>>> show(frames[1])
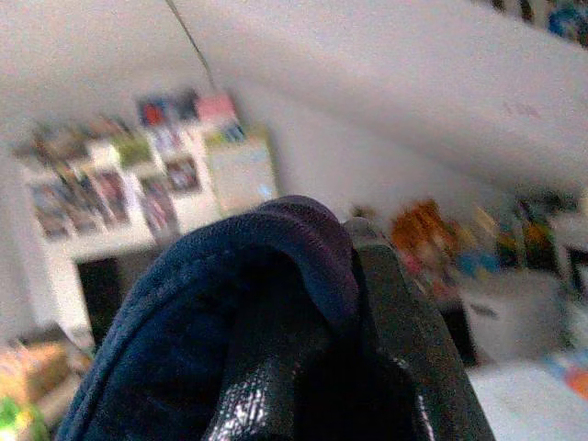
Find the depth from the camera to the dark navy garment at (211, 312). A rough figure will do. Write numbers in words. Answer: sixty-six millimetres
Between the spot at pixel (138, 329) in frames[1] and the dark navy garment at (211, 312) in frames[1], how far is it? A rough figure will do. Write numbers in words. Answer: twelve millimetres
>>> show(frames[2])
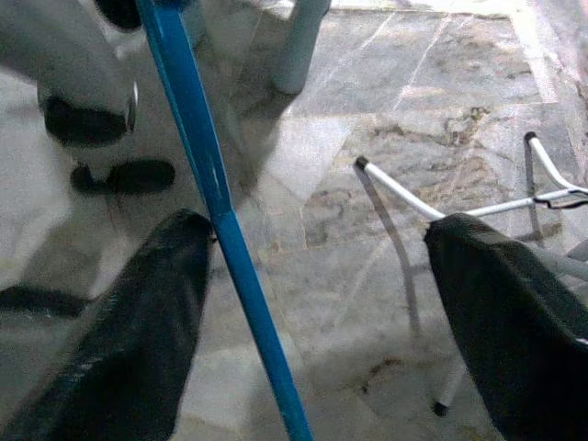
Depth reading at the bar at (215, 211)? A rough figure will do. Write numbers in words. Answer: ninety-eight millimetres
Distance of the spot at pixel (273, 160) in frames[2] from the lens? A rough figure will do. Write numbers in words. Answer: eight hundred sixty-six millimetres
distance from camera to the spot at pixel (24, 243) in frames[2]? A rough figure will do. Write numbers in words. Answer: seven hundred twelve millimetres
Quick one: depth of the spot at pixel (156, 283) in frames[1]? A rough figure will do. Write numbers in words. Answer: sixty-four millimetres
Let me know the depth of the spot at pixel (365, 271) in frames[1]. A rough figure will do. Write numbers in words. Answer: sixty-nine millimetres
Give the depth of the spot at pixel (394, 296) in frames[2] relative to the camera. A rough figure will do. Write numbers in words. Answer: eight hundred seventy-five millimetres
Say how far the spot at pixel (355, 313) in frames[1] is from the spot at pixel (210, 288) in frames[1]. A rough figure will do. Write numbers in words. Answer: twenty-five millimetres
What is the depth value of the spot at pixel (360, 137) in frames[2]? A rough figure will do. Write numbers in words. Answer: nine hundred thirty-eight millimetres
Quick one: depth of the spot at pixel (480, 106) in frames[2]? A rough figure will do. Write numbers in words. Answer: one thousand fifty-eight millimetres
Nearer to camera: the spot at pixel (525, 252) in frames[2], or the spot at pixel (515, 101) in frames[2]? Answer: the spot at pixel (525, 252) in frames[2]
